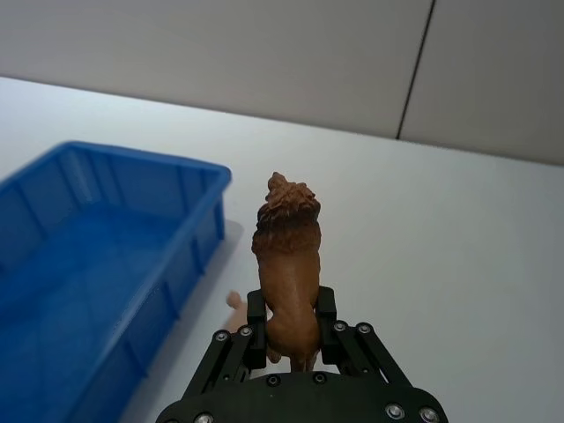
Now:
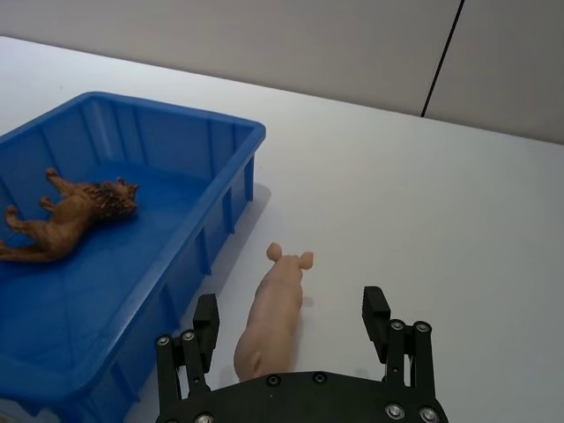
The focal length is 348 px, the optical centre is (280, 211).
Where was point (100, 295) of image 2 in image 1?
[74, 344]
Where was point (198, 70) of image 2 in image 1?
[180, 102]
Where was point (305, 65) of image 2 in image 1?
[281, 95]
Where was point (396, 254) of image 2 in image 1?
[361, 287]
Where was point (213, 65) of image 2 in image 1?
[194, 97]
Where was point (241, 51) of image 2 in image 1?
[219, 83]
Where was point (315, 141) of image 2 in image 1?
[289, 172]
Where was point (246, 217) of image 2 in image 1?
[218, 255]
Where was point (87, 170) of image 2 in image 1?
[67, 215]
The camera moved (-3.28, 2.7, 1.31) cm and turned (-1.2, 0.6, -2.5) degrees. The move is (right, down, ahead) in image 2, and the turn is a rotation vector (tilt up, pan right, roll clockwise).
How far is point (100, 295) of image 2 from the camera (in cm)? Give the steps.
Match in image 1: (74, 344)
Lens distortion: small
With the camera's turn undone = (74, 344) rotated by (1.2, -0.6, 2.5) degrees = (65, 327)
Disparity in x = 65 - 100 = -35 px
Pixels from centre = 65 - 280 = -215 px
Depth = (focal length * move right - pixels from centre * move ahead) / disparity = (348 * (-3.28) - (-215) * 1.31) / (-35) = (-1141.44 - (-281.65)) / (-35) = -859.79 / (-35) = 24.6 cm
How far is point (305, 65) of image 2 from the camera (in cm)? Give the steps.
Match in image 1: (281, 95)
Lens distortion: small
With the camera's turn undone = (281, 95) rotated by (1.2, -0.6, 2.5) degrees = (283, 87)
Disparity in x = 283 - 305 = -22 px
Pixels from centre = 283 - 280 = 3 px
Depth = (focal length * move right - pixels from centre * move ahead) / disparity = (348 * (-3.28) - 3 * 1.31) / (-22) = (-1141.44 - 3.93) / (-22) = -1145.37 / (-22) = 52.1 cm
